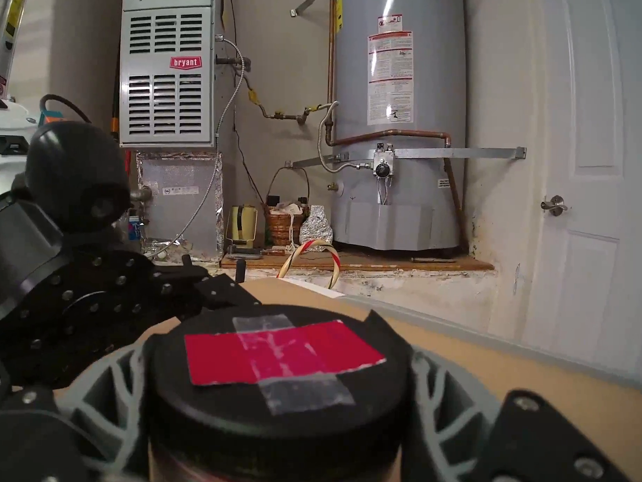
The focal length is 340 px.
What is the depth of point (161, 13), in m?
1.160
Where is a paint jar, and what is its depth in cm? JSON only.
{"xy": [270, 478], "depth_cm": 7.0}
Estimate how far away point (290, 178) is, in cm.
180.8
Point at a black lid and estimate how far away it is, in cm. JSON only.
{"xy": [224, 430], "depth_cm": 7.0}
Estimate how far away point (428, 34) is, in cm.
131.9
